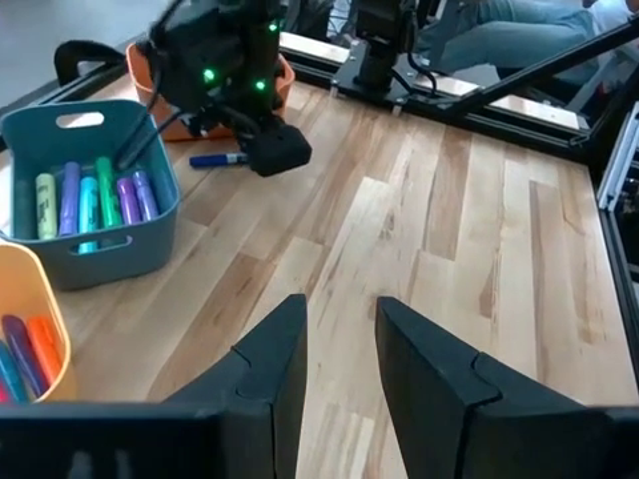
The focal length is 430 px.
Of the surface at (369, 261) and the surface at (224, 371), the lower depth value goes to the surface at (224, 371).
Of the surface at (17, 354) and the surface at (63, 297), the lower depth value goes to the surface at (17, 354).
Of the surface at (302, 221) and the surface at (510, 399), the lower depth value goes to the surface at (510, 399).
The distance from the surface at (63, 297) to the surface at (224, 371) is 0.380 m.
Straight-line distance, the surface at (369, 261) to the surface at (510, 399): 0.408 m.
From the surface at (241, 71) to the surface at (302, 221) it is 0.173 m.
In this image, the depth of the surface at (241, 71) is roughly 0.404 m.
